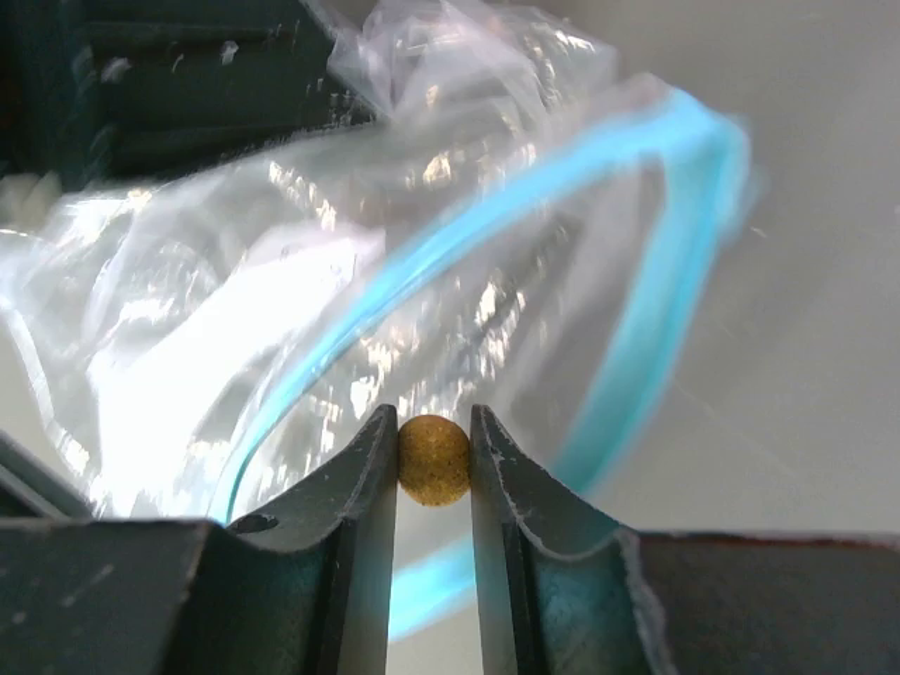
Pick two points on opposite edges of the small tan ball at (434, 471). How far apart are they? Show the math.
Actual size ~ 2.1 cm
Endpoints: (434, 415), (434, 505)
Size in the image = 505 - 415 = 90 px
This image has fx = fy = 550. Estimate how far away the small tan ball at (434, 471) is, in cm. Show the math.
Distance from the camera = focal length * actual size / size in the image = 550 * 2.1 / 90 = 12.8 cm
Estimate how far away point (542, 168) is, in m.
0.16
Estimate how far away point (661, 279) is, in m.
0.16
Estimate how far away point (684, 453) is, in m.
0.17
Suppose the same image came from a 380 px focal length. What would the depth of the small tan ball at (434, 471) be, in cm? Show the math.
Distance from the camera = focal length * actual size / size in the image = 380 * 2.1 / 90 = 8.9 cm
